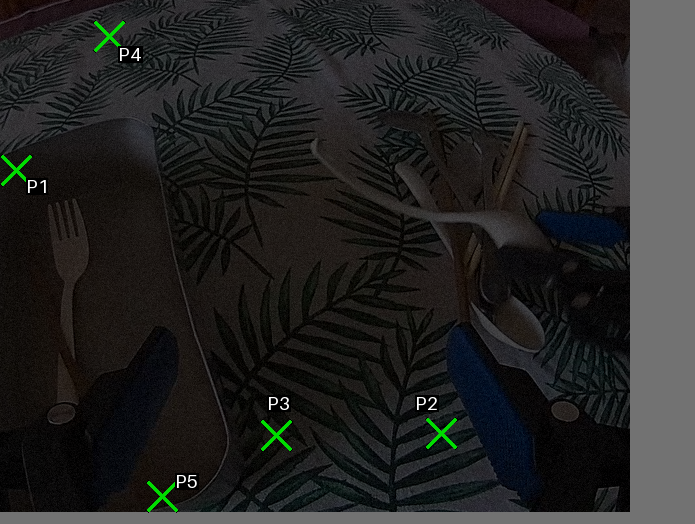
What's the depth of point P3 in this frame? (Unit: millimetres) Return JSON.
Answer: {"result_mm": 173}
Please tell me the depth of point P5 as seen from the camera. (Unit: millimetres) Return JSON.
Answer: {"result_mm": 150}
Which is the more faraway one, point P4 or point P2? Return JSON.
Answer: {"result": "point P4"}
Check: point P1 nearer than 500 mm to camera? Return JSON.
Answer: {"result": true}
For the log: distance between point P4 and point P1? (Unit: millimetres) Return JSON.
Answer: {"result_mm": 304}
